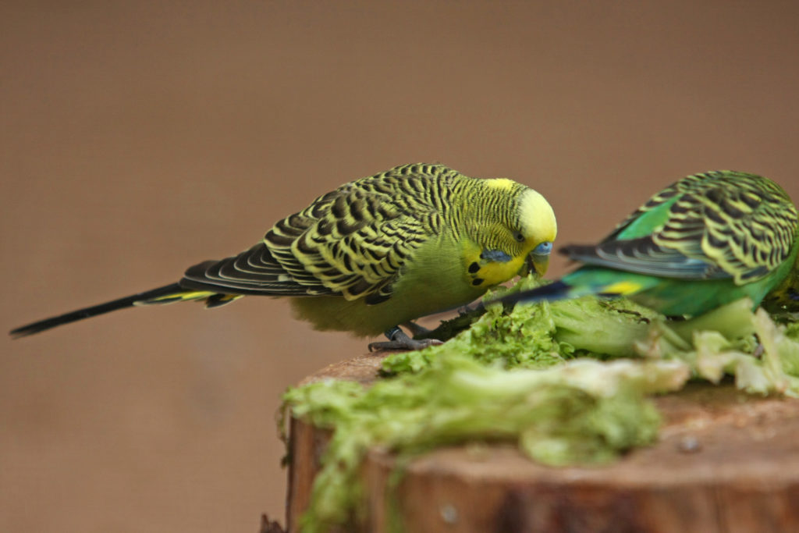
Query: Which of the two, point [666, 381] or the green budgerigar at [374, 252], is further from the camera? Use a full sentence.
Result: Comparing how far point [666, 381] and the green budgerigar at [374, 252] are from the camera, the farther is the green budgerigar at [374, 252].
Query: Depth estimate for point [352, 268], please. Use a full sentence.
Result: The depth of point [352, 268] is 36.7 centimeters.
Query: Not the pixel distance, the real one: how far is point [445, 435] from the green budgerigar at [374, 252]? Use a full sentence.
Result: The segment joining point [445, 435] and the green budgerigar at [374, 252] has a length of 12.1 centimeters.
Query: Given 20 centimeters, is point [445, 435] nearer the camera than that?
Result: no
